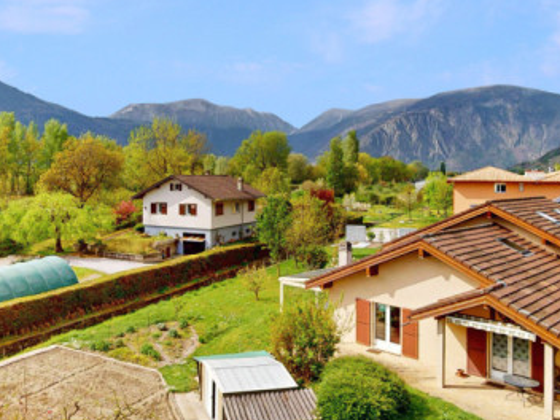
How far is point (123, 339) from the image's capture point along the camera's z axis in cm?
2097

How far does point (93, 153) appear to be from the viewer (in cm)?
4934

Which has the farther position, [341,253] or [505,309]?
[341,253]

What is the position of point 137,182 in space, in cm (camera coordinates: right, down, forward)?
(-1963, -378, 6392)

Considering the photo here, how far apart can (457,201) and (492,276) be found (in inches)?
1651

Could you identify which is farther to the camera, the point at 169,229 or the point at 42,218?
the point at 169,229

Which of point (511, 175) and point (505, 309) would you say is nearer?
point (505, 309)

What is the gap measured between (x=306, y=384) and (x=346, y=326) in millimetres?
4034

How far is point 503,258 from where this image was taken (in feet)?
55.5

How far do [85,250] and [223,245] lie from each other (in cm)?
1257

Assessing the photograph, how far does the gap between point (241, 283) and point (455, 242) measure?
18.5 meters

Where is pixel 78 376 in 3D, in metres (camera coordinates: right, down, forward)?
(-7.13, 5.85, 16.58)

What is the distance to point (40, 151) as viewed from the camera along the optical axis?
7202 centimetres

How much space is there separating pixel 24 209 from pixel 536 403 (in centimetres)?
3575

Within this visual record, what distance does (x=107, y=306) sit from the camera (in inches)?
1083

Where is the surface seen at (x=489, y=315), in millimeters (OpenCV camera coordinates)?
(5769, 2956, 15360)

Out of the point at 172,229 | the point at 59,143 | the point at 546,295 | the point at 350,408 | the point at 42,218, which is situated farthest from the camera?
the point at 59,143

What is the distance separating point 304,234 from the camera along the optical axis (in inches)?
1293

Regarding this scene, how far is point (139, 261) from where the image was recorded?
123ft

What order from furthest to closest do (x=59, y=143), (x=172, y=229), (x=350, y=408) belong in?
(x=59, y=143) → (x=172, y=229) → (x=350, y=408)

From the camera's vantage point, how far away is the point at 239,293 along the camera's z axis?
29.6 meters

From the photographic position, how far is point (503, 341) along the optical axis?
16075 mm

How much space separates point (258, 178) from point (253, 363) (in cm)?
5935
